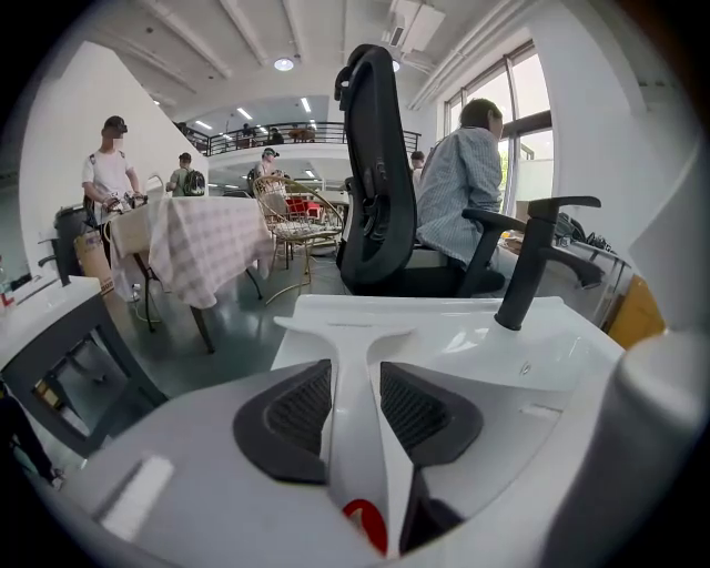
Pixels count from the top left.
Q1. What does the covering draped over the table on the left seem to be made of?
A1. Checkered fabric

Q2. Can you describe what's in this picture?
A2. A fisheye view from a gripper shows a bright indoor space with a person seated by a window, a black mesh office chair, a table with a checkered cloth, and several people in the background.

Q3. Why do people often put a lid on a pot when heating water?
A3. A lid traps heat and steam, so the water boils faster.

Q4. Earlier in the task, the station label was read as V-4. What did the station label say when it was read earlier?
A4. V-4

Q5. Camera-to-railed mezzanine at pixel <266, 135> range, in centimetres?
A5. About 408.5 cm

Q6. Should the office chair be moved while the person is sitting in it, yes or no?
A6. No

